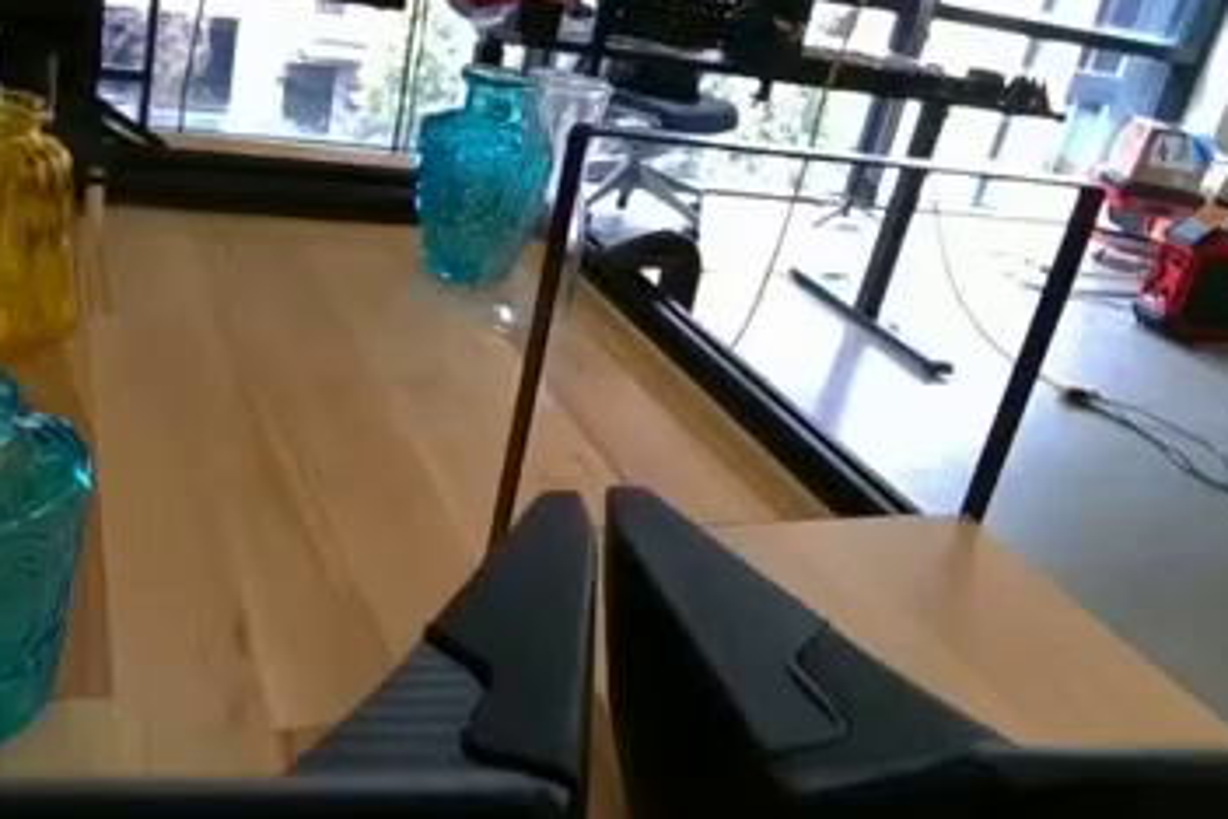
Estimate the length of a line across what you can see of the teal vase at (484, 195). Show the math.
Actual span: about 13.0 cm
Edges: (484, 68), (484, 285)
Span in pixels = 285 - 68 = 217 px
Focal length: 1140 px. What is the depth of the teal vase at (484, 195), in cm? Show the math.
Depth = focal length * actual span / span in pixels = 1140 * 13.0 / 217 = 68.3 cm
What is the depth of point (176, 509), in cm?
42.7
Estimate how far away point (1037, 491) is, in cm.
261.1
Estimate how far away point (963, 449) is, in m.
2.77
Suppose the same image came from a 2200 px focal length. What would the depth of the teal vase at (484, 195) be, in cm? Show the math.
Depth = focal length * actual span / span in pixels = 2200 * 13.0 / 217 = 131.8 cm
